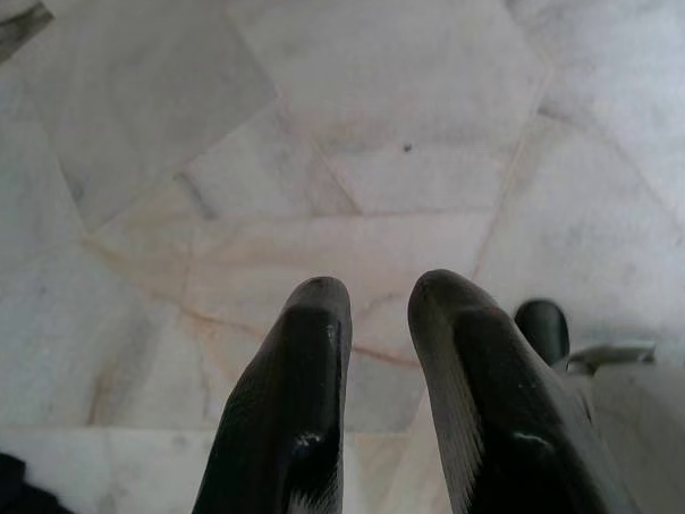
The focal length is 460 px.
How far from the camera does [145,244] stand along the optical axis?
0.731m

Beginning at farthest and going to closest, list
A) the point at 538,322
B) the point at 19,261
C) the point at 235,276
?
the point at 19,261, the point at 235,276, the point at 538,322

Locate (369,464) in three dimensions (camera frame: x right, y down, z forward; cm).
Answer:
(3.8, 29.9, 66.0)

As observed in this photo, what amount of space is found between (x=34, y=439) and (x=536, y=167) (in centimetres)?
90.8

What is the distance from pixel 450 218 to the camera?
645 millimetres

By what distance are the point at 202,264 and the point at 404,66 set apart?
1.373ft

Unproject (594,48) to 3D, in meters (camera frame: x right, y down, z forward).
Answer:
(0.344, -0.285, 0.621)

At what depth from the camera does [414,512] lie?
65.1 cm

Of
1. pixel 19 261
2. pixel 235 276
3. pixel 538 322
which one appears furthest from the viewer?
pixel 19 261

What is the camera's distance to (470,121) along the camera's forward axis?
25.29 inches

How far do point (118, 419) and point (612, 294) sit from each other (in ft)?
2.507

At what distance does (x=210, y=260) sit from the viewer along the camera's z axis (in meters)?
0.707

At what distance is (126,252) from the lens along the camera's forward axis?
73.9cm

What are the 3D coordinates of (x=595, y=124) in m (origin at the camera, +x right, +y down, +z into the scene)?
(0.345, -0.180, 0.619)

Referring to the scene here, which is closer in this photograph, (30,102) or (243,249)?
(243,249)

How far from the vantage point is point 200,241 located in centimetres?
71.1

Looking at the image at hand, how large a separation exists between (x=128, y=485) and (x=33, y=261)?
0.409 m

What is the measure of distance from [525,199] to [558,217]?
5.0 cm

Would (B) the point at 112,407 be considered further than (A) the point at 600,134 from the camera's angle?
Yes

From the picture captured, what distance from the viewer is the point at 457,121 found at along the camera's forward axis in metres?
0.645

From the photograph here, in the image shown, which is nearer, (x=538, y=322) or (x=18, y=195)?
(x=538, y=322)

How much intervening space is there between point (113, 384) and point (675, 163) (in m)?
0.885

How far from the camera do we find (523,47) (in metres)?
0.633
